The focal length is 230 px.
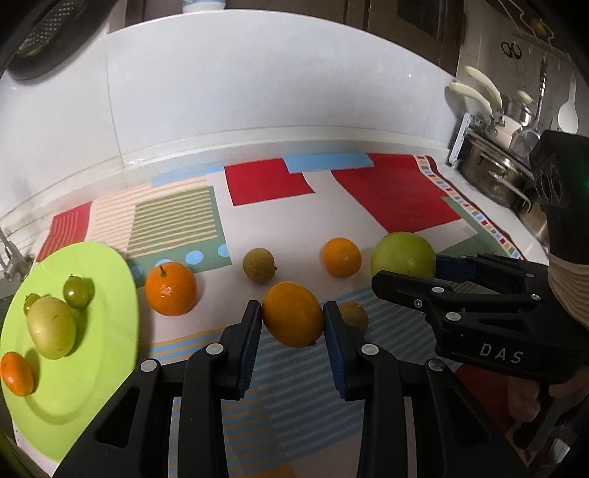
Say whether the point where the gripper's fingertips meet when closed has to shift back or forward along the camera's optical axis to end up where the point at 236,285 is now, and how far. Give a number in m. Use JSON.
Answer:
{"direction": "forward", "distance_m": 0.046}

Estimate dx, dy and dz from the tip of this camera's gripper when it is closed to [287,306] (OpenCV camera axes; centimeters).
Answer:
(-0.2, -0.6, -1.9)

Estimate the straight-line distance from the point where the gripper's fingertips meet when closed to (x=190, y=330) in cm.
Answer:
7.8

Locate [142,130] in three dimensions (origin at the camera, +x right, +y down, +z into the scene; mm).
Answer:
(-200, -160, 223)

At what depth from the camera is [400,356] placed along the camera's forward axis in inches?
5.55

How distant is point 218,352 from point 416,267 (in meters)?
0.130

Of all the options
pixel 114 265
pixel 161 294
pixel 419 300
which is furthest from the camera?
pixel 114 265

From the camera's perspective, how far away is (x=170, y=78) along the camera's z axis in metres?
0.191

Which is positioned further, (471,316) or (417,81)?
(417,81)

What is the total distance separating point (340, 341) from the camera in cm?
8.3

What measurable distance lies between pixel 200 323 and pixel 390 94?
452 mm

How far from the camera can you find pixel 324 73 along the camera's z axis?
0.260 metres

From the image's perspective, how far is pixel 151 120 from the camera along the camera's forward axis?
219 mm

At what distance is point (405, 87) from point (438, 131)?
183 mm

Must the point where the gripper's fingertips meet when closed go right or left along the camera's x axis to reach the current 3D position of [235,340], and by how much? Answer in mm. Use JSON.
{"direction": "left", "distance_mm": 23}

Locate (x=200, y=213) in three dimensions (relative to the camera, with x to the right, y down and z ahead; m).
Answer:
(-0.103, -0.041, 0.236)

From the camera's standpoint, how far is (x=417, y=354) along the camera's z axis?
0.141m

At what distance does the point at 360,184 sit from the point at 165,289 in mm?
282

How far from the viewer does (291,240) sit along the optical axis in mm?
220

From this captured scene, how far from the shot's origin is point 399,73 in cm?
28.5

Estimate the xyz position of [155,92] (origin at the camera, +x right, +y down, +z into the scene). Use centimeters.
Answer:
(-17.3, -20.0, 19.5)

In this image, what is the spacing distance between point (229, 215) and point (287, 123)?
0.179 metres

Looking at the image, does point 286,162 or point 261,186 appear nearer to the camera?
point 261,186

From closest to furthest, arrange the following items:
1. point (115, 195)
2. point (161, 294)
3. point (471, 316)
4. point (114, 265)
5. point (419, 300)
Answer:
point (471, 316) < point (419, 300) < point (161, 294) < point (114, 265) < point (115, 195)

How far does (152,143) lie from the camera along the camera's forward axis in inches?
9.57

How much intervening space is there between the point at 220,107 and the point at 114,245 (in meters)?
0.219

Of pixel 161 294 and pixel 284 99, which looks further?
pixel 284 99
